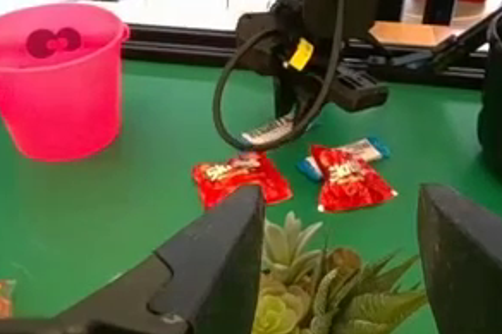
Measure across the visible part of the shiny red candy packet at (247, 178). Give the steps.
Actual size: about 8.5 cm
Endpoints: (195, 182), (282, 177)
Size in pixels = sqrt((282 - 195)^2 + (182 - 177)^2) = 87 px
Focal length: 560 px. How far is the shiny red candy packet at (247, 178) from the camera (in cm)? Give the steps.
Depth = focal length * actual size / size in pixels = 560 * 8.5 / 87 = 54.7 cm
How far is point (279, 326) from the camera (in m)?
0.32
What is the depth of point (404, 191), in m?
0.53
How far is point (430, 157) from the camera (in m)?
0.58
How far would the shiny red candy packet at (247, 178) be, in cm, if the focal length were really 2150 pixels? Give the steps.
Depth = focal length * actual size / size in pixels = 2150 * 8.5 / 87 = 210.1 cm
